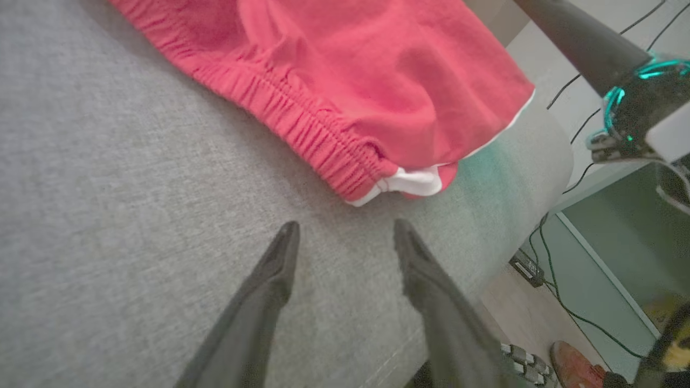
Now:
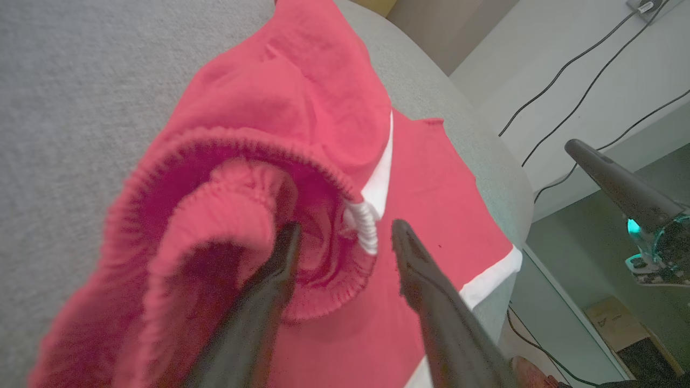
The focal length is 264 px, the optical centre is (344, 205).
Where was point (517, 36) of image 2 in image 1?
hidden
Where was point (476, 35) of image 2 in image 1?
[519, 18]
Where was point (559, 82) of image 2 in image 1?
hidden
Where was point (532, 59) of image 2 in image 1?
hidden
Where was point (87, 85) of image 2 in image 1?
out of view
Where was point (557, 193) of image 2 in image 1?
[607, 169]
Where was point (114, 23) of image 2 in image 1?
out of view
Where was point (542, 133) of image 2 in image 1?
[592, 114]
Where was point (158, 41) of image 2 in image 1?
out of view
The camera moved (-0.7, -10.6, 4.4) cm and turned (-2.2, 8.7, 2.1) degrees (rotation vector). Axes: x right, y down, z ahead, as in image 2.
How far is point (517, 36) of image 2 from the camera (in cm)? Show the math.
Match in image 1: hidden, so can't triangulate
Depth: about 79.6 cm
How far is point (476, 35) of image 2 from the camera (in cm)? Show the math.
Match in image 1: (519, 18)
Lens distortion: too large to triangulate
Depth: about 79.3 cm
